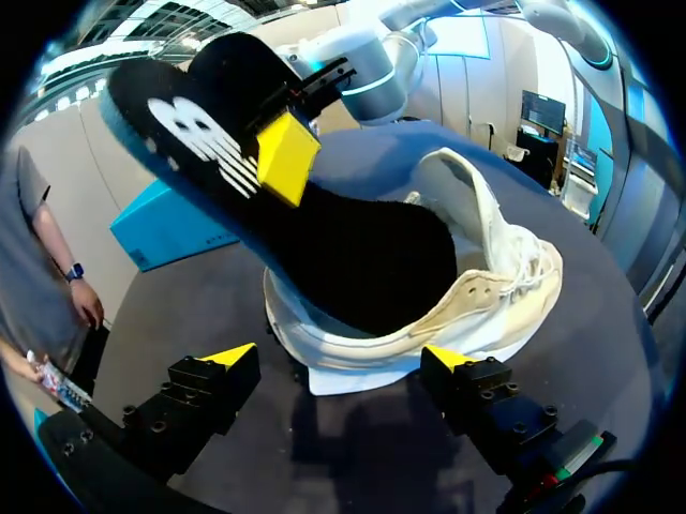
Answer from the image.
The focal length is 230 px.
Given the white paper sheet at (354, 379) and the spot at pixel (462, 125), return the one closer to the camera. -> the white paper sheet at (354, 379)
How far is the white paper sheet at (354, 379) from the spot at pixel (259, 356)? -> about 0.106 m
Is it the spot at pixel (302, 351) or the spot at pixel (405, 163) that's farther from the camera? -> the spot at pixel (405, 163)
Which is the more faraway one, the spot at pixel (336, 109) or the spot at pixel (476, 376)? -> the spot at pixel (336, 109)
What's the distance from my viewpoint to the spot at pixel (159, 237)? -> about 0.326 m
